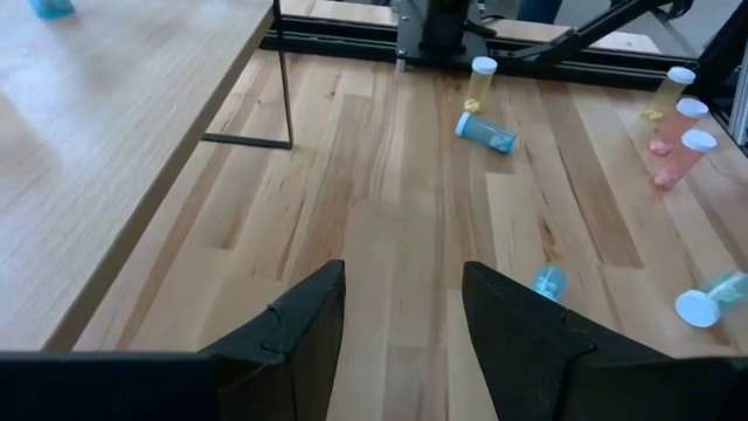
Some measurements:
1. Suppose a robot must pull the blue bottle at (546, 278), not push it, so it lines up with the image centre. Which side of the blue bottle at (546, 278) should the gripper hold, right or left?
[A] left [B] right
A
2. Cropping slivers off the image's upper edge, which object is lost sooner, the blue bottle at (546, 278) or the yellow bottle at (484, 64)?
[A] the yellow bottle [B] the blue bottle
A
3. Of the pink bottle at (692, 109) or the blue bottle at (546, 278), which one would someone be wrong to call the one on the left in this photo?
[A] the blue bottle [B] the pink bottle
B
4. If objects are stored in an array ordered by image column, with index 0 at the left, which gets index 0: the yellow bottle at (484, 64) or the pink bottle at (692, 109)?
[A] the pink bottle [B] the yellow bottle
B
